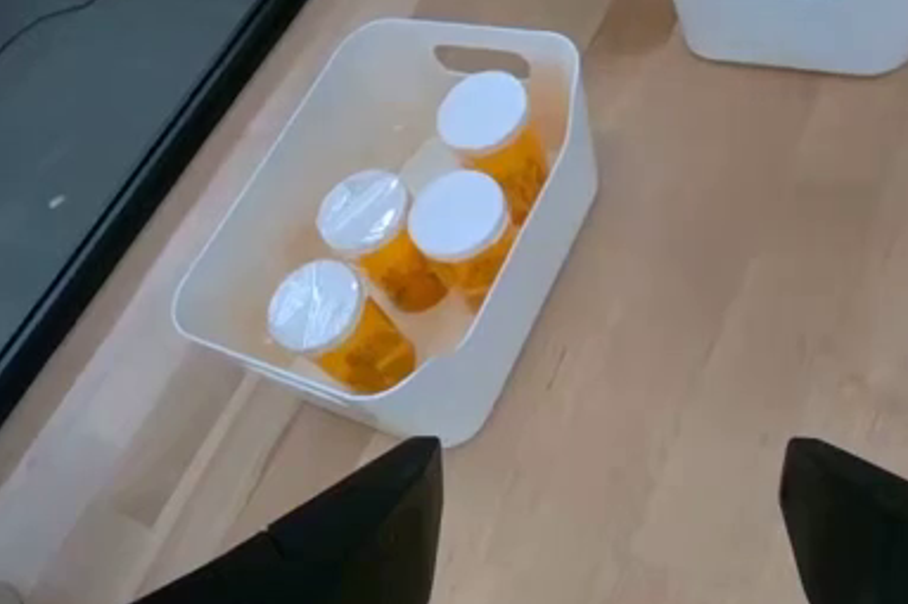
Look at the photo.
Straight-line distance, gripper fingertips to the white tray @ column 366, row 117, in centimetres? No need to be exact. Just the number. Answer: 37
